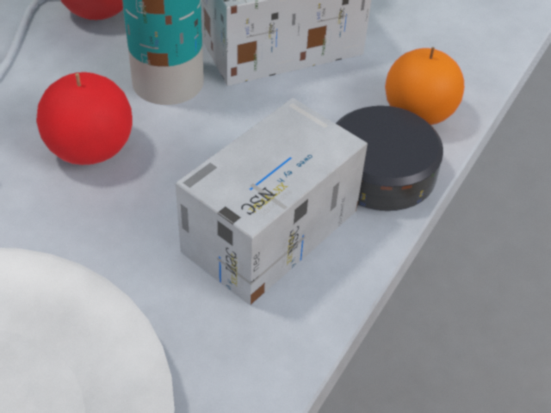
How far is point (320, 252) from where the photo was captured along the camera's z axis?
59.4 cm

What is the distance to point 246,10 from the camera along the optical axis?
65.9 centimetres

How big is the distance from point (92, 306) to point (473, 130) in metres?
0.338

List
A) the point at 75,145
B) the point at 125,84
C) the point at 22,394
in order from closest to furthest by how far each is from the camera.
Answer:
the point at 22,394 < the point at 75,145 < the point at 125,84

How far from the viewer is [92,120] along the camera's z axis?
1.959 feet

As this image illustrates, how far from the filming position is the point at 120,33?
0.751 m

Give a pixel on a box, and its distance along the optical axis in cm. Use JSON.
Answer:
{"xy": [269, 198], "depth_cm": 53.0}

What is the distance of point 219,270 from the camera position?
56.3 centimetres

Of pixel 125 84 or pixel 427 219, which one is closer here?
pixel 427 219

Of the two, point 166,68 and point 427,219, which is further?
point 166,68

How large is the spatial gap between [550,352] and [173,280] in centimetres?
115.6

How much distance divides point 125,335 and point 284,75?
0.294 m

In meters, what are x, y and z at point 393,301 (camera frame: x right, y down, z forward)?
(0.227, 0.182, 1.614)

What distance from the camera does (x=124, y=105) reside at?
2.024ft

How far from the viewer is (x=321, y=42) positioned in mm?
713

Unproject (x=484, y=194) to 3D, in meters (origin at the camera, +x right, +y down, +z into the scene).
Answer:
(0.448, -0.025, 1.809)

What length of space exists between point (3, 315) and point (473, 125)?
392 mm

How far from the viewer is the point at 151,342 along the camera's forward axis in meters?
0.515
